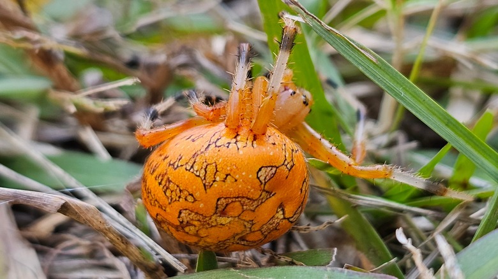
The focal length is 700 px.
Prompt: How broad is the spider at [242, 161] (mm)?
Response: About 16mm

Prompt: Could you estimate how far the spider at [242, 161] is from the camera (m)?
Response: About 0.06m

